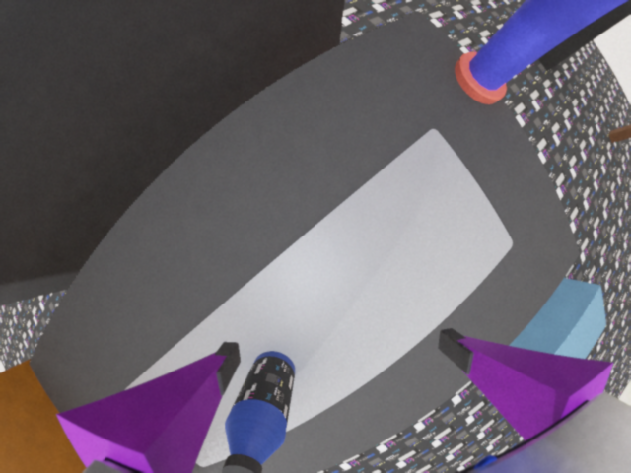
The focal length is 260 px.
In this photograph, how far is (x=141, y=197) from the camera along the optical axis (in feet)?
1.020

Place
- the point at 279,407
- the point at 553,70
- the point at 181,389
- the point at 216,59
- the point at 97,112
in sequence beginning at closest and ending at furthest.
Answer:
the point at 181,389 < the point at 279,407 < the point at 97,112 < the point at 216,59 < the point at 553,70

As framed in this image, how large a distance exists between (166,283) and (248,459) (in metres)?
0.256

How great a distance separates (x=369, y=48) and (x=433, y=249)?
0.989 feet

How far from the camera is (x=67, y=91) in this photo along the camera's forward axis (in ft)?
0.700

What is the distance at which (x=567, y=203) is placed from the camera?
46.92 inches

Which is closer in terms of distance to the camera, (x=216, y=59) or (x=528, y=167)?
(x=528, y=167)

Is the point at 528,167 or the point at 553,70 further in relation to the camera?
the point at 553,70

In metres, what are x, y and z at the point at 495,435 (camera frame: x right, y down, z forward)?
(1.402, 1.548, 1.231)

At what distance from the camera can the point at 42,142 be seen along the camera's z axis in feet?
0.771

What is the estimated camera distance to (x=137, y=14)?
203mm

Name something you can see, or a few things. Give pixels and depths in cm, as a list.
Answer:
- bottle [259, 413]: 18.4 cm

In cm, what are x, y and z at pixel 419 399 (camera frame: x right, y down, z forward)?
(15.7, 24.6, 31.4)

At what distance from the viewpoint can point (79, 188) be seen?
397 mm

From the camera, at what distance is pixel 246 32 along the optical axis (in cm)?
38.5

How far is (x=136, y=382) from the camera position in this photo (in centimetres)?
31.6

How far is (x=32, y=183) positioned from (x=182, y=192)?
1.182ft

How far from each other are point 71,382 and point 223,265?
0.516 meters
